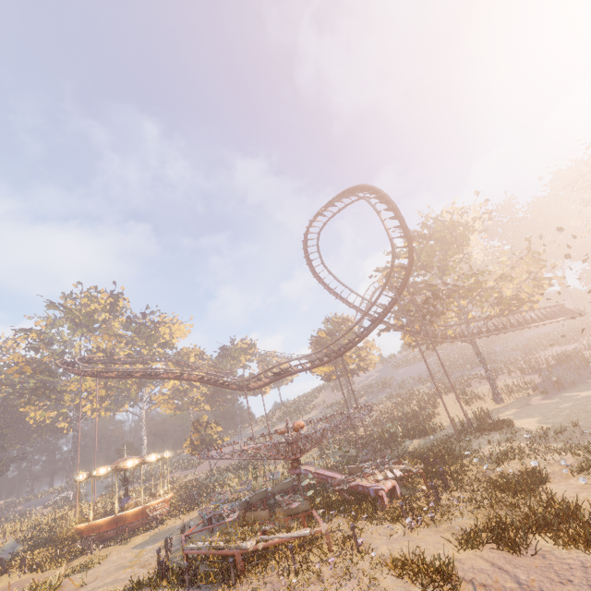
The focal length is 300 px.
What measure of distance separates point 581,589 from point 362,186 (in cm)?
2591

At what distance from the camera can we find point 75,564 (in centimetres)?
1772

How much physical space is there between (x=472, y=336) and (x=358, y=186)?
63.2 feet

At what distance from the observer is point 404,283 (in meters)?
23.3

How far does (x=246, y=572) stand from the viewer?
9891 millimetres

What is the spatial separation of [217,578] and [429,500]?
8259 mm

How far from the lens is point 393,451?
23391 mm

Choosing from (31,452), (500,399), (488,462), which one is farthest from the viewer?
(31,452)

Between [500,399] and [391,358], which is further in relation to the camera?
[391,358]

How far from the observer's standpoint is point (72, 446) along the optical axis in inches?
2291

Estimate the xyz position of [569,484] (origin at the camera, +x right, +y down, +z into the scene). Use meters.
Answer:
(9.23, 6.37, 9.96)

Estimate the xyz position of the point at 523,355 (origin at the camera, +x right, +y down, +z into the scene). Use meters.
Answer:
(30.69, 8.03, 39.84)

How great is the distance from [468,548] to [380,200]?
78.8 feet

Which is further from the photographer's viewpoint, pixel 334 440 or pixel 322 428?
pixel 334 440

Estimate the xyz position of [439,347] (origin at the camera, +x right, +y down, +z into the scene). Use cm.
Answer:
(3748, 1362, 7712)

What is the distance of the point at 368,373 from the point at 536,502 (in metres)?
68.9

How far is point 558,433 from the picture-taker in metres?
15.1

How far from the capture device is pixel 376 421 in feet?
124

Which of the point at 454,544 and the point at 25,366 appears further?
the point at 25,366

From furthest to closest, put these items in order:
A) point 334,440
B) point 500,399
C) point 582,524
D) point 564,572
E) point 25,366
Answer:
point 25,366, point 334,440, point 500,399, point 582,524, point 564,572

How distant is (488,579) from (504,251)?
27.7 m

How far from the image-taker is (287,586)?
26.2 feet

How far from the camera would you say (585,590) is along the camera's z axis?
577 cm
